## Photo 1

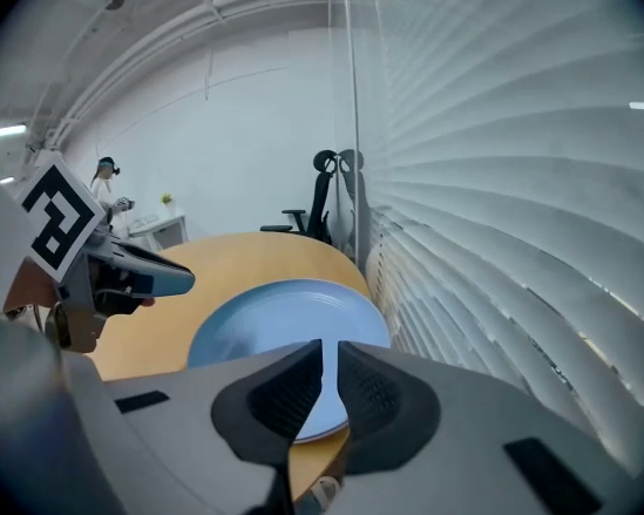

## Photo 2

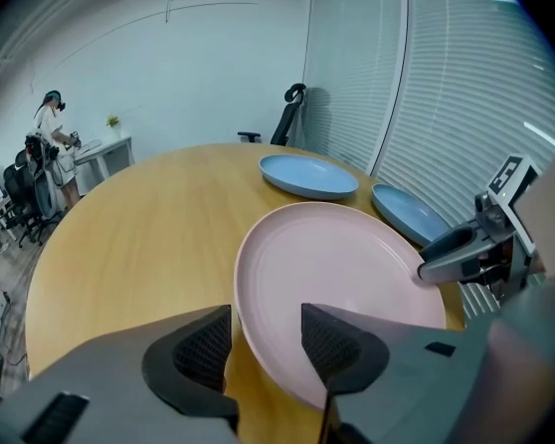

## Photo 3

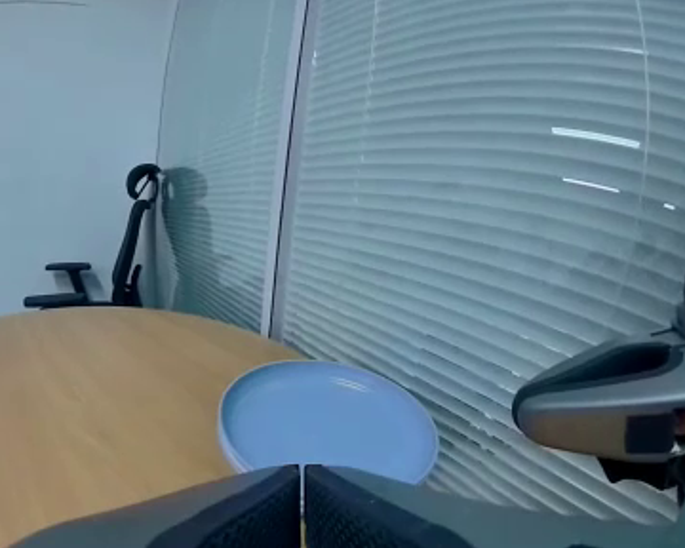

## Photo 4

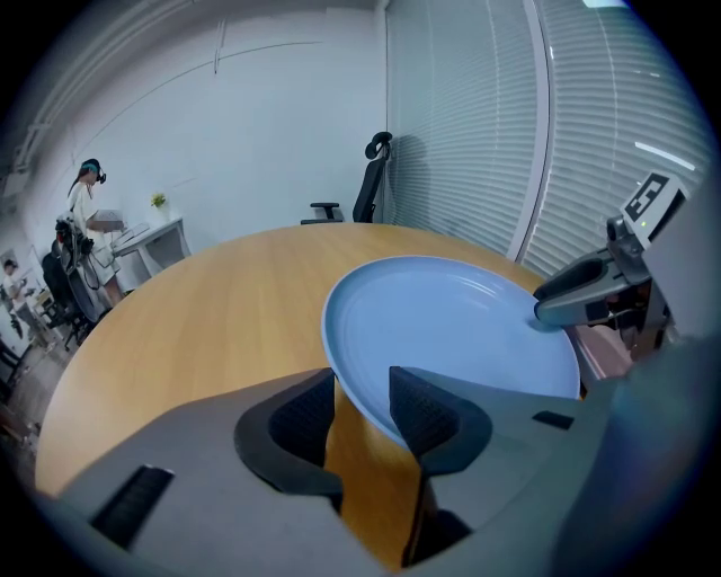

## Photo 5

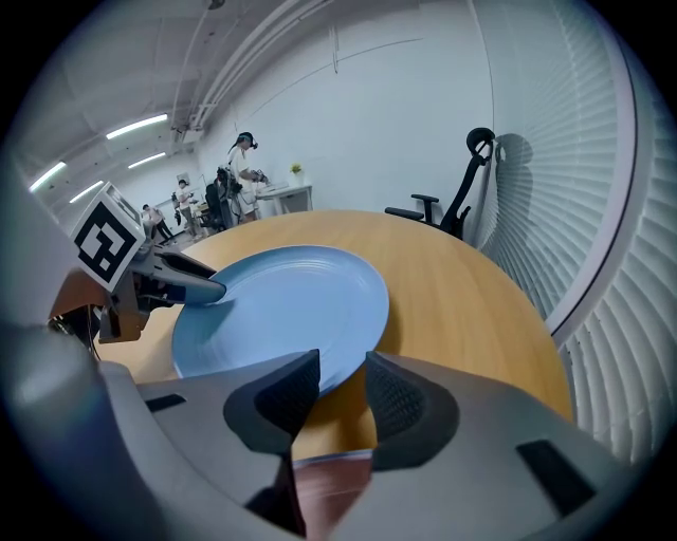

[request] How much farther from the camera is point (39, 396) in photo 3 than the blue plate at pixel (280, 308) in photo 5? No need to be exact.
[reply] 0.07m
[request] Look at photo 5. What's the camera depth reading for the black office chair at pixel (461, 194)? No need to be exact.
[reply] around 0.69m
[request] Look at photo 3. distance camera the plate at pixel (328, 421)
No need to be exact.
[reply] around 0.35m
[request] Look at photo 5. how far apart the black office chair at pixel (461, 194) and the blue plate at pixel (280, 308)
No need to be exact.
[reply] around 1.01m
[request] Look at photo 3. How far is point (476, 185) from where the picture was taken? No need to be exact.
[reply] around 0.38m
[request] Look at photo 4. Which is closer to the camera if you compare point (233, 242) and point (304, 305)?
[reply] point (304, 305)
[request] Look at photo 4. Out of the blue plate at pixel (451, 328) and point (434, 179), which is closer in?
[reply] the blue plate at pixel (451, 328)
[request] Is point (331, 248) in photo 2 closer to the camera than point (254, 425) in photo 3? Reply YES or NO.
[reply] YES
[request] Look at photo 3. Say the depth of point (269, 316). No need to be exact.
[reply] around 0.64m
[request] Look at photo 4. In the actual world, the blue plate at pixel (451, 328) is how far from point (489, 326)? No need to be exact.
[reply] around 0.04m
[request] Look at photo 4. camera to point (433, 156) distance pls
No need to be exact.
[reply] around 0.64m
